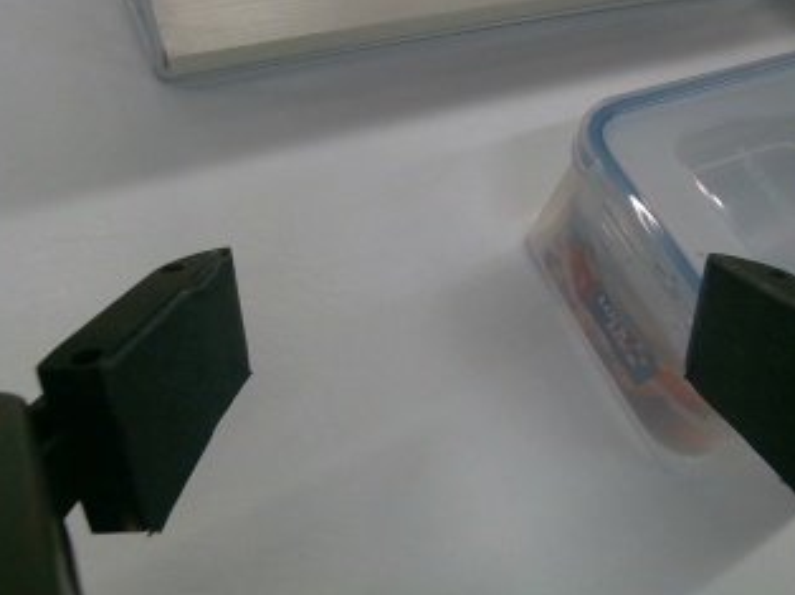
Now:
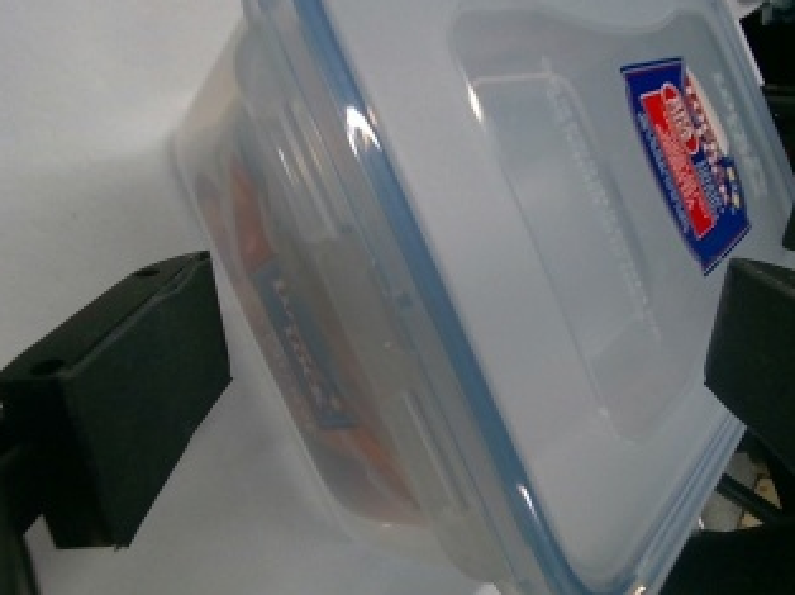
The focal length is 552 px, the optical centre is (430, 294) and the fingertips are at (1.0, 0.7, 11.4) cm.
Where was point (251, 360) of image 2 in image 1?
[583, 357]
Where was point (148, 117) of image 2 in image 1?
[512, 231]
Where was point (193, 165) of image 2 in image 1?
[542, 249]
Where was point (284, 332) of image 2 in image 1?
[607, 328]
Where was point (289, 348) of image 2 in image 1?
[611, 336]
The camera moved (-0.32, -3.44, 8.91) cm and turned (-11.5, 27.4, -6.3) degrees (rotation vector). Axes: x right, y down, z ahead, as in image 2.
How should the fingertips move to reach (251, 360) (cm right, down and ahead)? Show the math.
In image 1: (583, 357)
Lens distortion: small
Without the rotation = (583, 357) rotated by (11.5, -27.4, 6.3) degrees = (312, 245)
Shift in y = 245 - 360 = -115 px
Pixels from centre = 245 - 294 = -49 px
Depth = (focal length · move down - pixels from centre · move ahead) / shift = (552 · (-3.44) - (-49) · 8.91) / (-115) = (-1898.88 - (-436.59)) / (-115) = -1462.29 / (-115) = 12.7 cm
Right of the camera = (x - centre x) · depth / focal length = (251 - 430) · 12.7 / 552 = -4.1 cm
Down from the camera = (y - centre y) · depth / focal length = (360 - 294) · 12.7 / 552 = 1.5 cm
From the fingertips = (right, down, depth) - fingertips = (-4.1, 1.5, 12.7) - (1.0, 0.7, 11.4) = (-5.1, 0.8, 1.3) cm
Between the fingers? no
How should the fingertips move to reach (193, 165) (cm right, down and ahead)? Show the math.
In image 1: (542, 249)
Lens distortion: small
Without the rotation = (542, 249) rotated by (11.5, -27.4, 6.3) degrees = (282, 128)
Shift in x = 282 - 193 = 89 px
Pixels from centre = 282 - 430 = -148 px
Depth = (focal length · move right - pixels from centre · move ahead) / shift = (552 · (-0.32) - (-148) · 8.91) / 89 = (-176.64 - (-1318.68)) / 89 = 1142.04 / 89 = 12.8 cm
Right of the camera = (x - centre x) · depth / focal length = (193 - 430) · 12.8 / 552 = -5.5 cm
Down from the camera = (y - centre y) · depth / focal length = (165 - 294) · 12.8 / 552 = -3.0 cm
From the fingertips = (right, down, depth) - fingertips = (-5.5, -3.0, 12.8) - (1.0, 0.7, 11.4) = (-6.5, -3.7, 1.4) cm
Between the fingers? no
